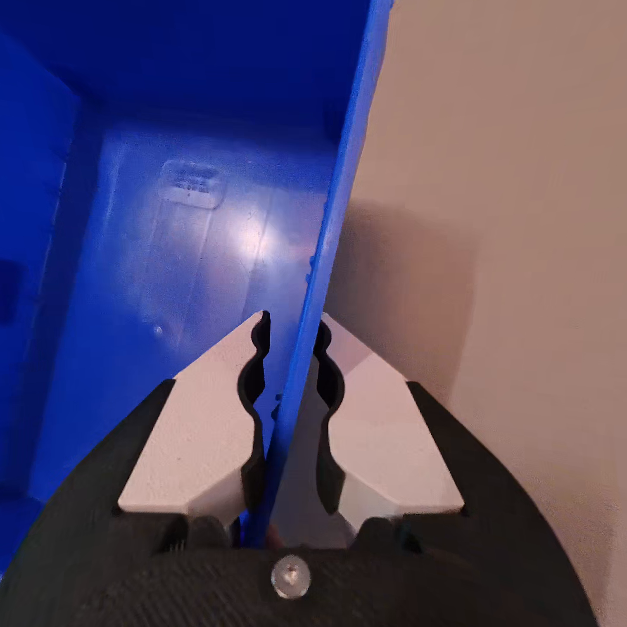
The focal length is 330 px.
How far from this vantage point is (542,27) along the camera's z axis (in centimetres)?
23.5

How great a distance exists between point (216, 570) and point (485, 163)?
0.837ft

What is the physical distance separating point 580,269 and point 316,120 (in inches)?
6.83

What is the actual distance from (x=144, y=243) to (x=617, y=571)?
326 mm

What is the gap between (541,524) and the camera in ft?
0.196

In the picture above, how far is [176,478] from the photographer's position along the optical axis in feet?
0.205

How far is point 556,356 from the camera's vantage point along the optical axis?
204mm

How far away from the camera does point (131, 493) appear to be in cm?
5.9

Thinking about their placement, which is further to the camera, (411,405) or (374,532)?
(411,405)

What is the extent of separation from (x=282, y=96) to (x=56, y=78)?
0.141 meters

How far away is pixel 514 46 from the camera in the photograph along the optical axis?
0.775 feet

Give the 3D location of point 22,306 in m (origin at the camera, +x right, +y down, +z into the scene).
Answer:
(-0.187, -0.003, 0.201)

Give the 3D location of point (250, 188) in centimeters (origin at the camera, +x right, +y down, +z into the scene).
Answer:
(-3.8, -7.0, 19.6)

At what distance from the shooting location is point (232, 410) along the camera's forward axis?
80mm

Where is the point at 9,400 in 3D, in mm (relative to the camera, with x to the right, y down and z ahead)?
(-200, 58, 199)

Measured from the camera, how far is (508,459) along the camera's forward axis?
0.652 feet

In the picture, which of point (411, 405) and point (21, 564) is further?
point (411, 405)

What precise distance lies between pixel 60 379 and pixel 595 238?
0.338 meters

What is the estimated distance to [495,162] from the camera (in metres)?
0.227

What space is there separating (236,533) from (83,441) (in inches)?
5.60
